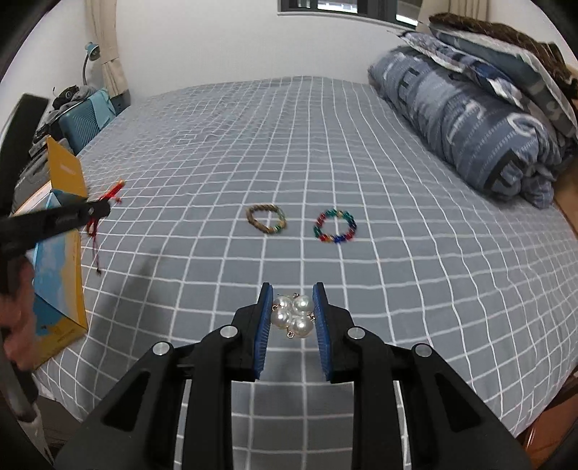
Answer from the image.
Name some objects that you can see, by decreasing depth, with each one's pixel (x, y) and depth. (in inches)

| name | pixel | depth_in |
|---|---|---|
| colorful beaded bracelet | [333, 212] | 13.1 |
| brown beaded bracelet | [281, 225] | 12.2 |

